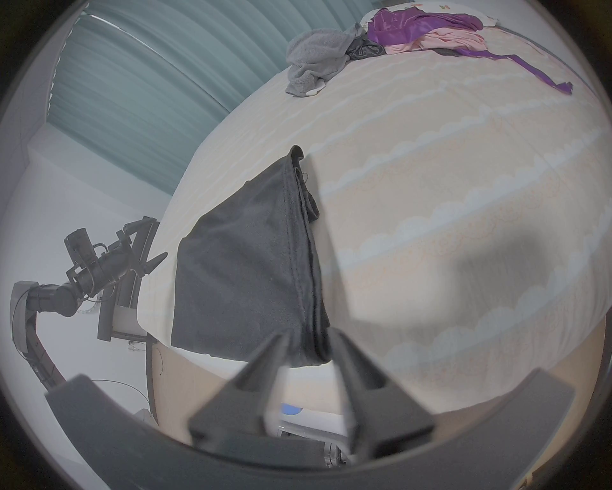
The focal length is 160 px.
The surface at (271, 168) is at a depth of 21.4 cm.
The scene depth at the surface at (223, 298) is 18.9 cm.
The distance from the camera to the surface at (299, 194) is 16.8 cm.
Looking through the camera, the surface at (334, 192) is about 15.4 cm away.
From the look of it, the surface at (255, 322) is 15.0 cm from the camera.
The photo places the surface at (283, 211) at a depth of 17.2 cm.
